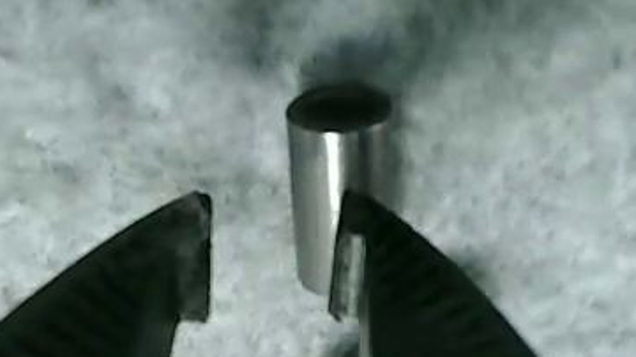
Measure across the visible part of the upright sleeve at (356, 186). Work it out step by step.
True span ≈ 1.9 cm
Edges: (292, 191), (395, 184)
Apparent span = √((395 - 292)² + (191 - 184)²) = 103 px
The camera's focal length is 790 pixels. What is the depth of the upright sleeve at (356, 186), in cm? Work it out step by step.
Distance = focal length × true span / apparent span = 790 × 1.9 / 103 = 14.6 cm
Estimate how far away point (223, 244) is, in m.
0.151
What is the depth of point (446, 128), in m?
0.144
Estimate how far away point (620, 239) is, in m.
0.155
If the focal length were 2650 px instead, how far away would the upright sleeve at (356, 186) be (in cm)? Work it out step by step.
Distance = focal length × true span / apparent span = 2650 × 1.9 / 103 = 48.9 cm
